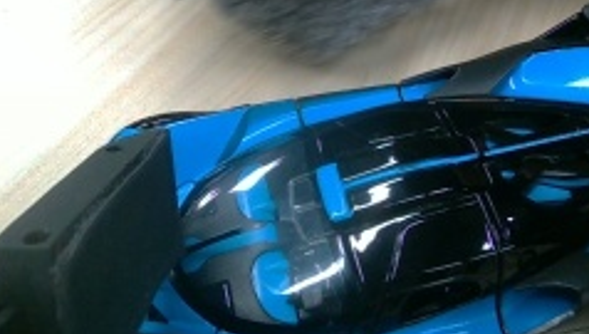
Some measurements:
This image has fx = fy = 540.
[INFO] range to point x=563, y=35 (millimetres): 127
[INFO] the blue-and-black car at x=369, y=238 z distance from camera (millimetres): 94
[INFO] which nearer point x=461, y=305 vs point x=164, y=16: point x=461, y=305
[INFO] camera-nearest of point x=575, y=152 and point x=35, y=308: point x=35, y=308
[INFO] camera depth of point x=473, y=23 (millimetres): 169
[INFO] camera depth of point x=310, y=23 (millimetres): 146
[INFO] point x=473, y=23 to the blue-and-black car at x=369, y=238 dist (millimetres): 106
